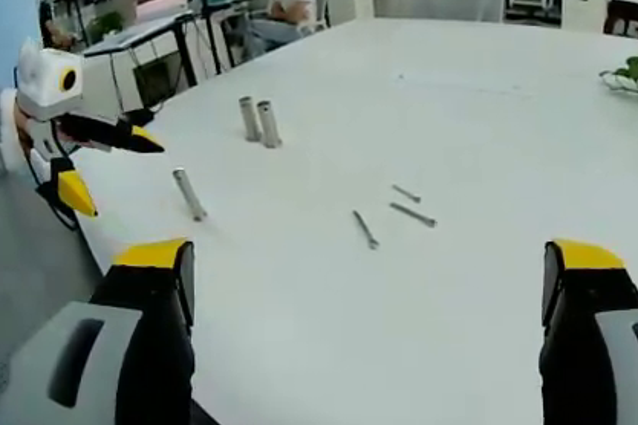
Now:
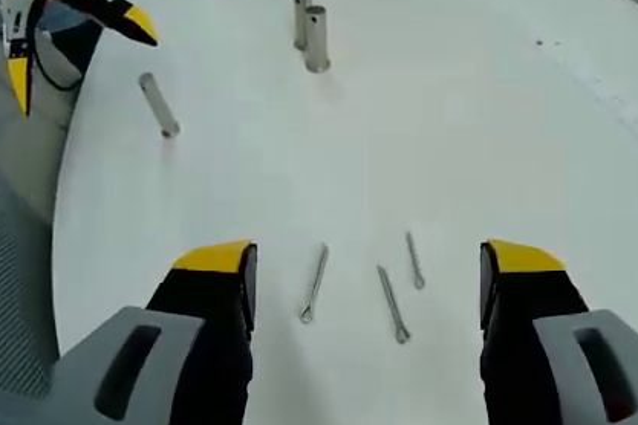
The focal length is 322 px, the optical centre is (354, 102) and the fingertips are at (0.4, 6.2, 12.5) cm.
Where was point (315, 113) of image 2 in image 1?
[296, 171]
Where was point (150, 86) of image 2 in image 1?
[183, 178]
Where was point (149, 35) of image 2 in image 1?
[156, 145]
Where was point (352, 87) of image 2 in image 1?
[310, 148]
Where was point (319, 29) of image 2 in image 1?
[269, 116]
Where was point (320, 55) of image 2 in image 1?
[273, 136]
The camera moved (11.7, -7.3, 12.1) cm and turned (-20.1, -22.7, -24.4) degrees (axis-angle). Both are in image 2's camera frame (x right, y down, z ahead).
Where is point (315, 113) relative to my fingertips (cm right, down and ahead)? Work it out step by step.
Same point in image 1: (296, 171)
Lens distortion: small
Corrected for the turn = (296, 171) rotated by (20.1, 22.7, 24.4) degrees = (424, 56)
Shift in x = 424 − 315 = 109 px
Pixels from centre = 424 − 354 = 70 px
Depth = (focal length × move right − pixels from centre × move ahead) / shift = (322 × 11.7 − 70 × 12.1) / 109 = (3767.4 − 847) / 109 = 2920.4 / 109 = 26.8 cm
Right of the camera = (x − centre x) × depth / focal length = (315 − 354) × 26.8 / 322 = -3.2 cm
Down from the camera = (y − centre y) × depth / focal length = (113 − 102) × 26.8 / 322 = 0.9 cm
From the fingertips = (right, down, depth) − fingertips = (-3.2, 0.9, 26.8) − (0.4, 6.2, 12.5) = (-3.6, -5.3, 14.3) cm
Would closing now pinch that exact spot? no
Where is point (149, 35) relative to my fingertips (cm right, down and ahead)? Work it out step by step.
Same point in image 1: (156, 145)
Lens distortion: large, but it mostly cancels out here
Corrected for the turn = (156, 145) rotated by (20.1, 22.7, 24.4) degrees = (319, -19)
Shift in x = 319 − 149 = 170 px
Pixels from centre = 319 − 354 = -35 px
Depth = (focal length × move right − pixels from centre × move ahead) / shift = (322 × 11.7 − (-35) × 12.1) / 170 = (3767.4 − (-423.5)) / 170 = 4190.9 / 170 = 24.7 cm
Right of the camera ≈ -18.8 cm
Down from the camera ≈ -6.1 cm
From the fingertips = (right, down, depth) − fingertips = (-18.8, -6.1, 24.7) − (0.4, 6.2, 12.5) = (-19.2, -12.3, 12.2) cm
Would closing now pinch that exact spot? no
